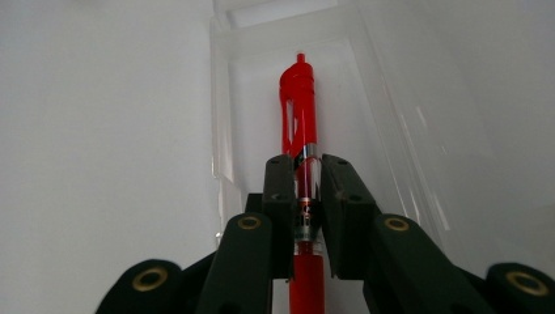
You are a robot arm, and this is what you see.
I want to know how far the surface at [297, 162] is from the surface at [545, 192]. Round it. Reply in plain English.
Straight-line distance, the surface at [297, 162] to the surface at [545, 192]: 9 cm.
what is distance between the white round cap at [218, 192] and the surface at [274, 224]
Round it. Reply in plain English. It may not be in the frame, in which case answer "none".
none
